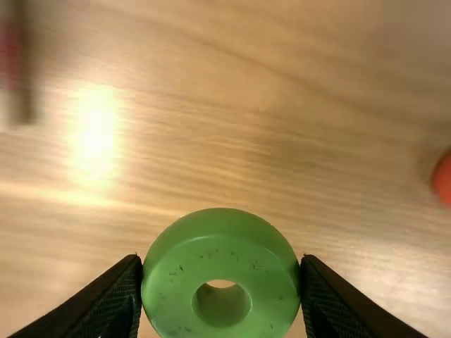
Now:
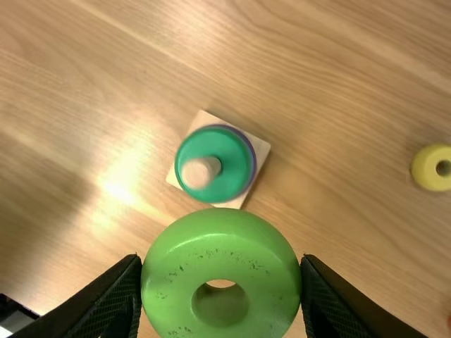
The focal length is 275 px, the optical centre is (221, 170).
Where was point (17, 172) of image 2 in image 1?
out of view
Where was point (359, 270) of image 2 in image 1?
[267, 152]
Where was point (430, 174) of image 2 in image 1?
out of view
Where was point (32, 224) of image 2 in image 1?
out of view
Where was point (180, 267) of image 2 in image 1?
moved
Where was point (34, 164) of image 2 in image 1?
out of view
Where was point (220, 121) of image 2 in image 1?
out of view
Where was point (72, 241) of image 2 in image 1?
out of view
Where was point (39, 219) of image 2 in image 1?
out of view
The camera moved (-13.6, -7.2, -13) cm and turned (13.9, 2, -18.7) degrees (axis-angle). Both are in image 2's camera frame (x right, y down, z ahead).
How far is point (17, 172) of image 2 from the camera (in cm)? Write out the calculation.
Match in image 1: out of view, so can't triangulate
Depth by eye ≈ 31.3 cm
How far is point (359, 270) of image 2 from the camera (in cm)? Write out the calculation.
Match in image 1: (267, 152)
Lens distortion: small
Corrected for the turn = (267, 152) rotated by (-13.9, -2, 18.7) degrees = (251, 233)
Shift in x = 251 - 359 = -108 px
Pixels from centre = 251 - 221 = 30 px
Depth = (focal length · move right - pixels from centre · move ahead) / shift = (275 · (-13.6) - 30 · (-13)) / (-108) = (-3740 - (-390)) / (-108) = -3350 / (-108) = 31.0 cm
